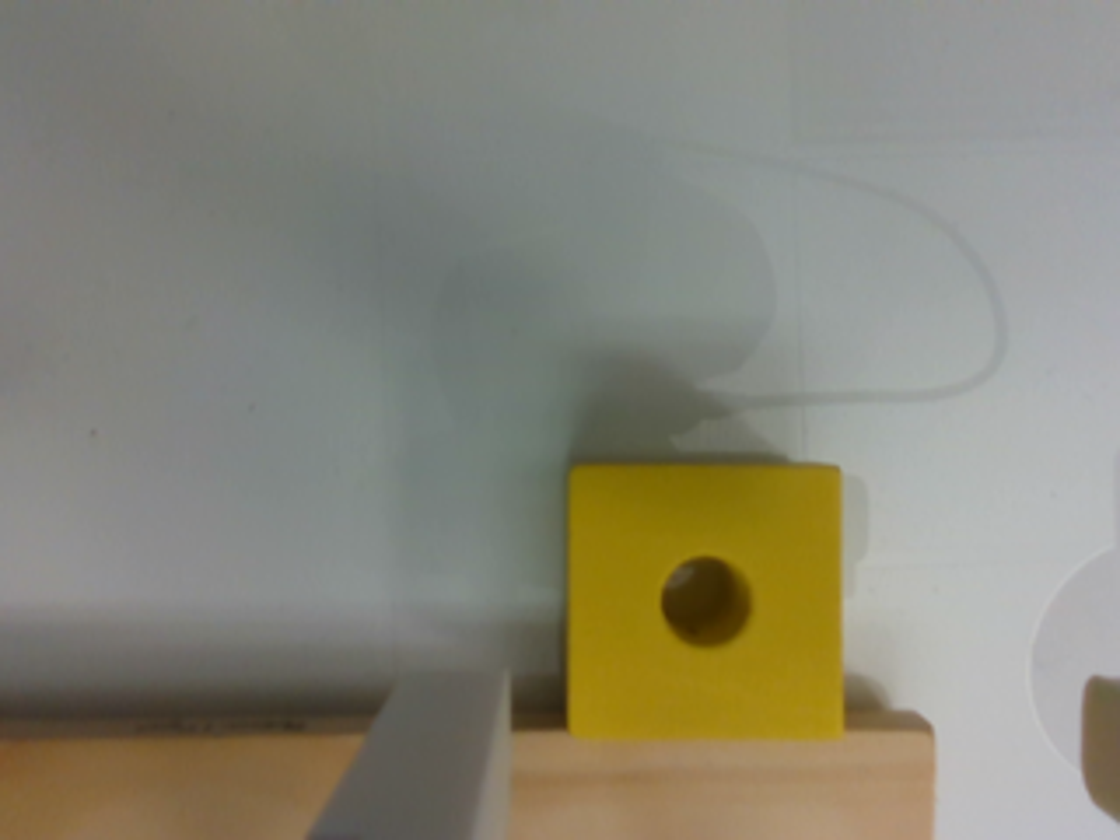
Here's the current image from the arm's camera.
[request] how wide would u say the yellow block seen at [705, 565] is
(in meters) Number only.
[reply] 0.049
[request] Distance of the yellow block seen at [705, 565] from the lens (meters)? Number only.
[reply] 0.215
